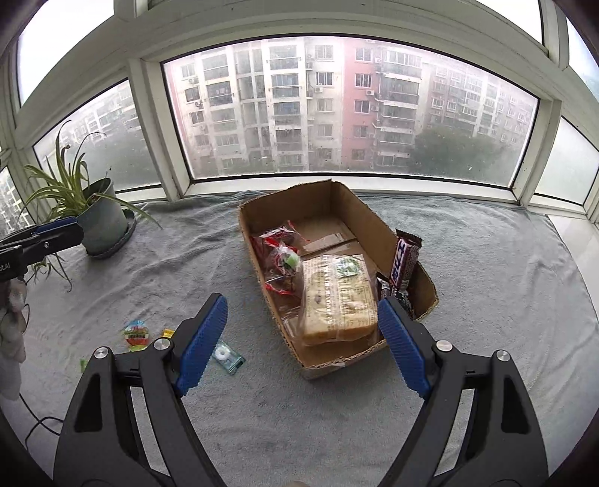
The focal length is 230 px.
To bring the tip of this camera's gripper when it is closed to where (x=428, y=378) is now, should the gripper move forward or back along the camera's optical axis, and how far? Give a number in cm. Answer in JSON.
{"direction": "back", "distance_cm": 7.2}

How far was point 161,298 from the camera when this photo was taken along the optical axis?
290mm

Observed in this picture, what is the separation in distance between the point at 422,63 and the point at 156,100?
1.590 ft

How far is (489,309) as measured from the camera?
0.243 meters

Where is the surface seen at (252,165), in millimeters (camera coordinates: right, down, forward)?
(-100, -146, 455)

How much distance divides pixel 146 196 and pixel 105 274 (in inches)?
8.94

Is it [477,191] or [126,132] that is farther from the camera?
[477,191]

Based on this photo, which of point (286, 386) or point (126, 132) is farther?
point (126, 132)

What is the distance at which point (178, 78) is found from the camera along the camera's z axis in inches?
12.26

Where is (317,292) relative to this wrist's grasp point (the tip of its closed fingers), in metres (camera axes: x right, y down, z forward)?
(0.017, 0.024, 0.118)

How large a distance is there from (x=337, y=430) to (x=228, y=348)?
0.506 ft

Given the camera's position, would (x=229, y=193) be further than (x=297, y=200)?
Yes

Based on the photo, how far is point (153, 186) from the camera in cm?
48.1

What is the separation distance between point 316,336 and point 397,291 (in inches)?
4.32

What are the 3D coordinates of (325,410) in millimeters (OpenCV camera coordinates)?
(25, 180, 188)

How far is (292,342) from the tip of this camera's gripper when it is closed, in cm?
14.2

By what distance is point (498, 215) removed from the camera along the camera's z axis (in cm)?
38.7

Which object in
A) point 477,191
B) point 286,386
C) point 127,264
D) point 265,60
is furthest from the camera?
point 477,191

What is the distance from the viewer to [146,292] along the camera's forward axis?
298mm

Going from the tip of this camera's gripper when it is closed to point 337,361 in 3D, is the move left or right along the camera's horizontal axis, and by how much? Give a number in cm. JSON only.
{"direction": "right", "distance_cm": 3.0}

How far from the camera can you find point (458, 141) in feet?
1.247

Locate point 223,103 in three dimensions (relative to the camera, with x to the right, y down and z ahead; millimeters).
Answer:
(-144, -247, 360)

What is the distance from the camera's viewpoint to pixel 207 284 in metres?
0.308

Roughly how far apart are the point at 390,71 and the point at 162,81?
1.362 feet

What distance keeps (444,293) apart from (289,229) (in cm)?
24.9

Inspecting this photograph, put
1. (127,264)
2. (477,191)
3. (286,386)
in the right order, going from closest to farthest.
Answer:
(286,386), (127,264), (477,191)

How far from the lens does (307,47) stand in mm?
286
